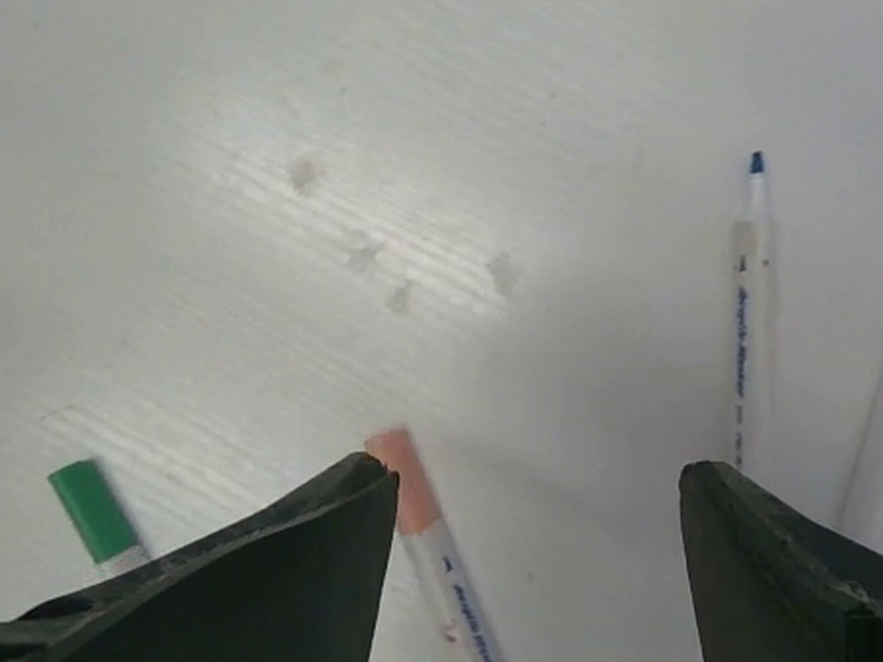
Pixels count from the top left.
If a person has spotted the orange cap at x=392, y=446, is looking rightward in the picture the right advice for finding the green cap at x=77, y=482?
no
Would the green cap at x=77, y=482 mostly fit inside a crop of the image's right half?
no
